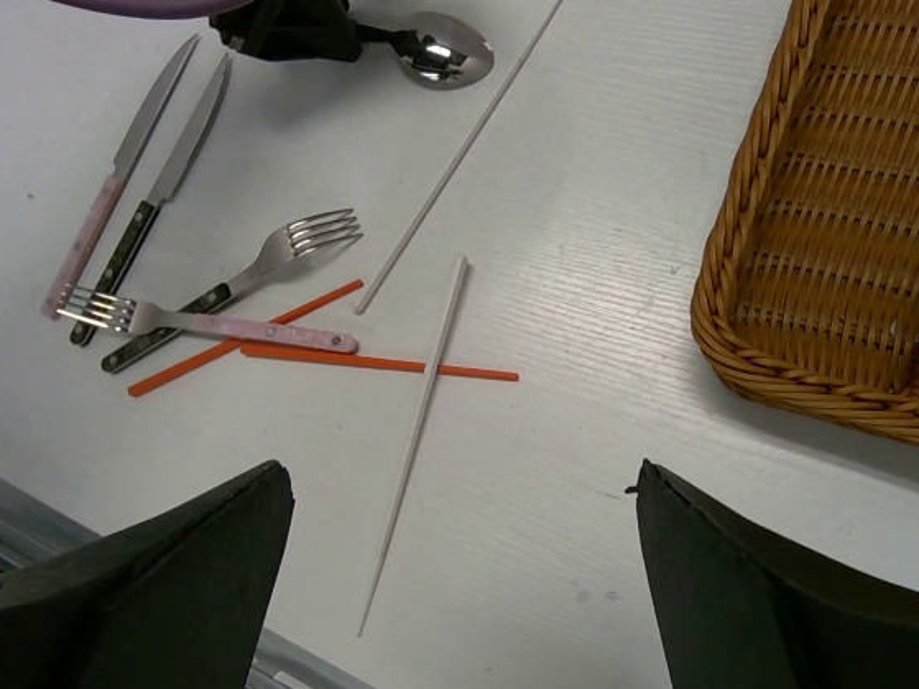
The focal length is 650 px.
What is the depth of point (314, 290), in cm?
41.6
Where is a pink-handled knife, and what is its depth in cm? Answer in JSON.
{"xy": [158, 94], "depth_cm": 47.0}
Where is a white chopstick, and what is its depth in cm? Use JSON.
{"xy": [462, 262], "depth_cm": 37.8}
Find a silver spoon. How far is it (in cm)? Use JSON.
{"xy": [444, 53], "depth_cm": 40.7}
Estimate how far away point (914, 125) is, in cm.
32.1
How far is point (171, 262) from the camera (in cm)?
45.1
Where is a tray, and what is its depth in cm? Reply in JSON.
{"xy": [854, 303], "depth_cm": 32.1}
